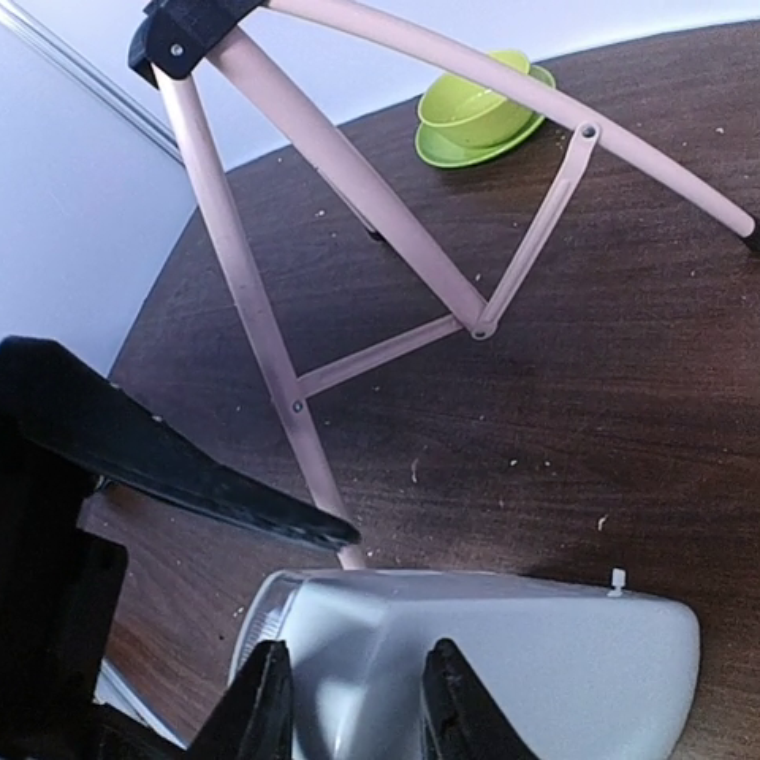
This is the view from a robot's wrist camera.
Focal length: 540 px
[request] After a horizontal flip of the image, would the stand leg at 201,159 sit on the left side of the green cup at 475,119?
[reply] no
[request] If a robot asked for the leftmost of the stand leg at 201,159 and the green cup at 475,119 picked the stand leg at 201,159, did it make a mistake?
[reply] no
